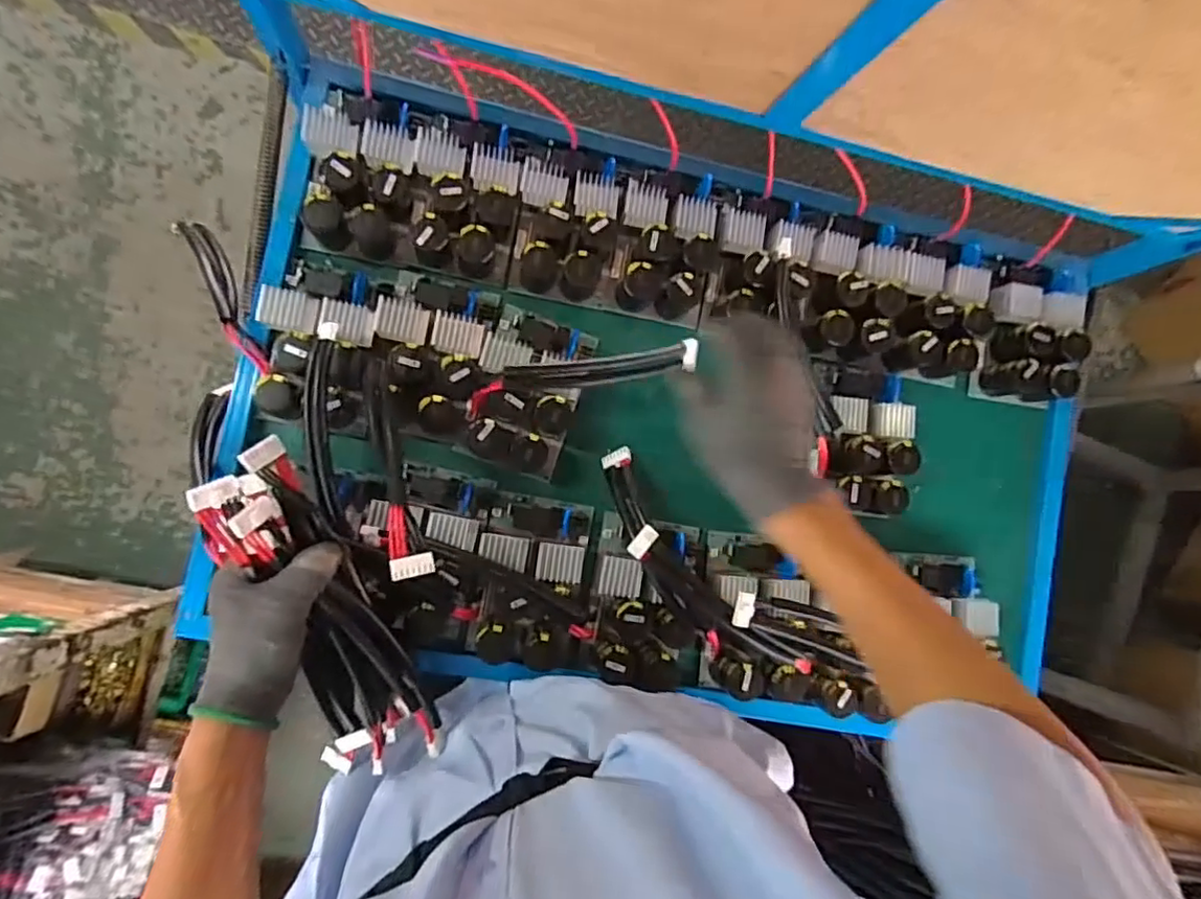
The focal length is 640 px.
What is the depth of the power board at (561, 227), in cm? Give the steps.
Edges: (574, 152), (574, 301)
True size ≈ 14.8 cm
Size in pixels = 301 - 152 = 149 px
Distance = focal length × true size / size in pixels = 640 × 14.8 / 149 = 63.6 cm
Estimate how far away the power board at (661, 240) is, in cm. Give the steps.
Edges: (677, 177), (677, 320)
True size ≈ 14.2 cm
Size in pixels = 320 - 177 = 143 px
Distance = focal length × true size / size in pixels = 640 × 14.2 / 143 = 63.6 cm
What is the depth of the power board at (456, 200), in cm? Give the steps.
Edges: (474, 141), (474, 280)
True size ≈ 13.4 cm
Size in pixels = 280 - 141 = 139 px
Distance = focal length × true size / size in pixels = 640 × 13.4 / 139 = 61.7 cm
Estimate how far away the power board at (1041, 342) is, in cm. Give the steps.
Edges: (1033, 267), (1033, 403)
True size ≈ 14.7 cm
Size in pixels = 403 - 267 = 136 px
Distance = focal length × true size / size in pixels = 640 × 14.7 / 136 = 69.2 cm
